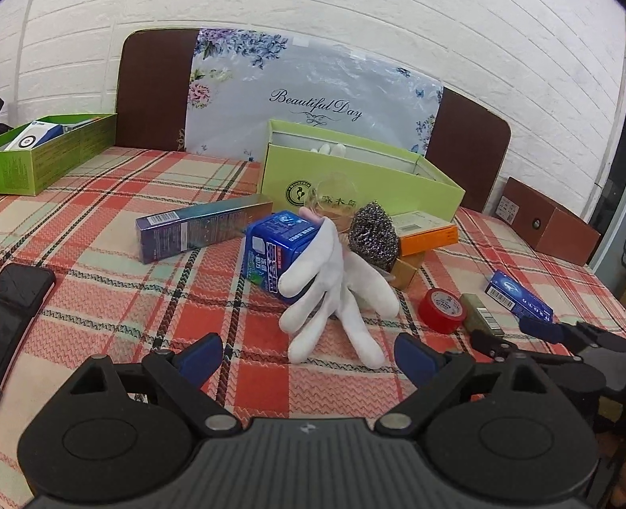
What's the z-distance of pixel <143, 213> from the camera? Give it in centimeters. A rough figure will do. Return JSON.

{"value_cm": 30}

Guess how far pixel <362, 46> is from the lens. Give it in centimeters. A rough figure will do. Return JSON.

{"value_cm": 45}

Is pixel <485, 191> more distant from the camera than 40 cm? Return JSON.

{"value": true}

How far back from pixel <362, 470> is pixel <363, 201> along the optical axis? Give it in centimeters. A rough figure will do. Return JSON.

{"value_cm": 32}

Which has the lower depth value, pixel <151, 282> or pixel <103, 228>? Return JSON.

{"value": "pixel <151, 282>"}

How far is pixel <143, 213> away from pixel <362, 470>? Give it in centimeters. A rough figure will do. Return JSON.

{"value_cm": 33}

how far between pixel <485, 191> and pixel <151, 282>
Give it in centimeters. A rough figure will do. Return JSON.

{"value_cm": 68}

